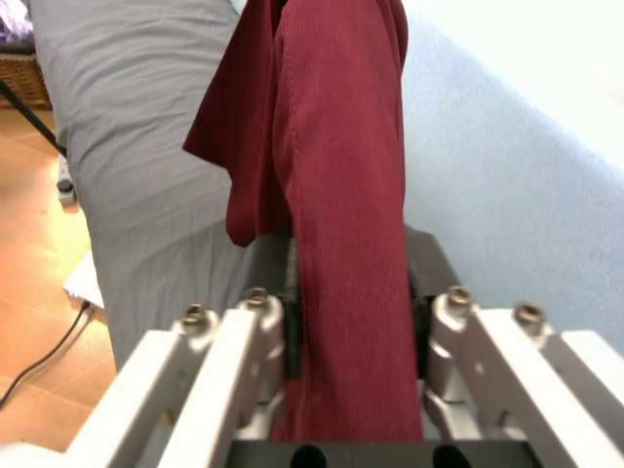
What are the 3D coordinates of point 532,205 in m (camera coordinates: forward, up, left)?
(0.532, 0.038, -0.379)

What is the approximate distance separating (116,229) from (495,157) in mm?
691

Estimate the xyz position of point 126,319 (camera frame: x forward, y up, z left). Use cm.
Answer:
(49.8, -10.0, 28.9)

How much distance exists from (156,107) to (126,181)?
18.9 centimetres

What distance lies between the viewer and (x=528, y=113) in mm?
515

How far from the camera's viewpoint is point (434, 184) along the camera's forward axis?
0.685 meters

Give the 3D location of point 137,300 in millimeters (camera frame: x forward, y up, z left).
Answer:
(512, -80, 278)

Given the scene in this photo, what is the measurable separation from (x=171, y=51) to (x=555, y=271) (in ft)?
3.134

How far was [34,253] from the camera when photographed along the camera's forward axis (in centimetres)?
93.4

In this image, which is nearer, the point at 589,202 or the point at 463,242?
the point at 589,202

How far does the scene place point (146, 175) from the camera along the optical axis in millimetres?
636

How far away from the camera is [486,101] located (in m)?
0.563

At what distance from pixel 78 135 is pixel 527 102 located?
2.853ft

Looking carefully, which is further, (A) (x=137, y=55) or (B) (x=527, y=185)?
(A) (x=137, y=55)

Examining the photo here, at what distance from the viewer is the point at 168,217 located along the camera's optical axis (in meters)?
0.595

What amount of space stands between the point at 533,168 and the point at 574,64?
0.436 feet

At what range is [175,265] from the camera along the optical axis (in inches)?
21.59

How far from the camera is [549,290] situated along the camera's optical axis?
53.4 centimetres

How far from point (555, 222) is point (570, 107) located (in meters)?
0.134

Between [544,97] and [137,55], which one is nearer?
[544,97]

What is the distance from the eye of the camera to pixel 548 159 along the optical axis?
0.502 m
